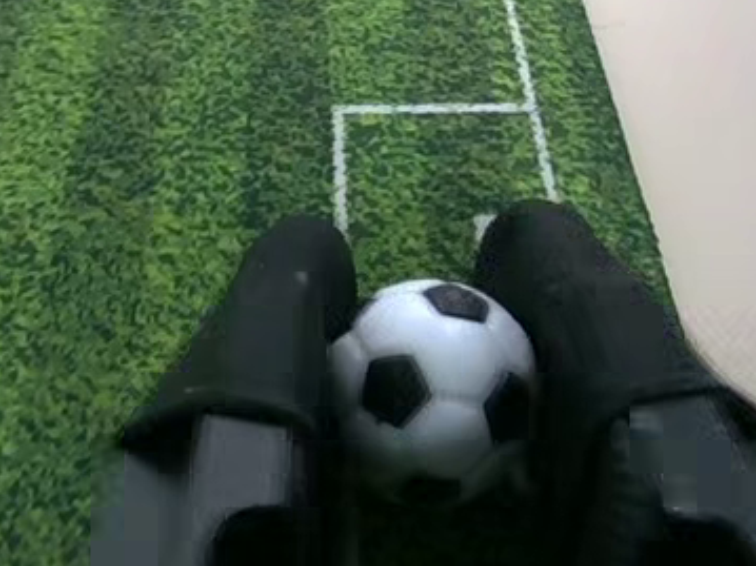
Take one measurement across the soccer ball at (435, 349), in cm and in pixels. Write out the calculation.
Actual size ≈ 1.9 cm
Edge pixels: (419, 479), (444, 280)
Size in the image = √((444 − 419)² + (479 − 280)²) = 201 px
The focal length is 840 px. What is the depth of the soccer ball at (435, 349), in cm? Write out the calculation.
Depth = focal length × actual size / size in the image = 840 × 1.9 / 201 = 7.9 cm
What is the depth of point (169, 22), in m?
0.14
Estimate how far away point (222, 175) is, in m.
0.11
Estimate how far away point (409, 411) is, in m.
0.07
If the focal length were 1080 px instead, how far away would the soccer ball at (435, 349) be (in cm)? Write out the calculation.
Depth = focal length × actual size / size in the image = 1080 × 1.9 / 201 = 10.2 cm
